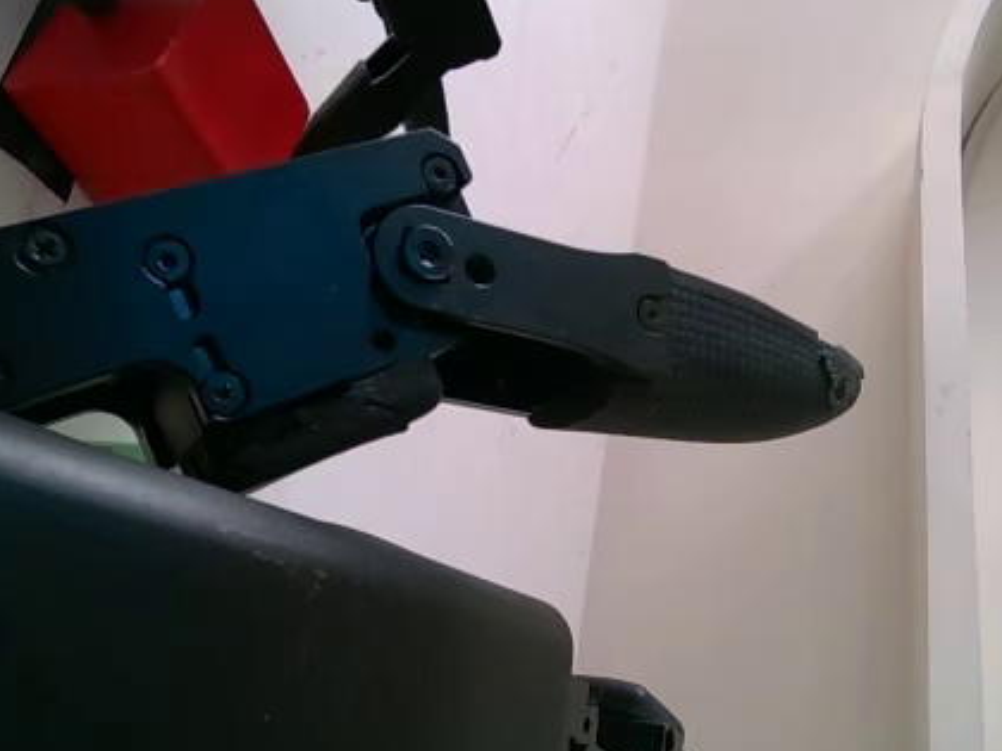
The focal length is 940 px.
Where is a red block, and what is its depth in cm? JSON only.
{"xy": [170, 91], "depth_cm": 21.1}
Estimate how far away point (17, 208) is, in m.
0.229
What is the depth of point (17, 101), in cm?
22.5
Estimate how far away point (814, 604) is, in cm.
59.5
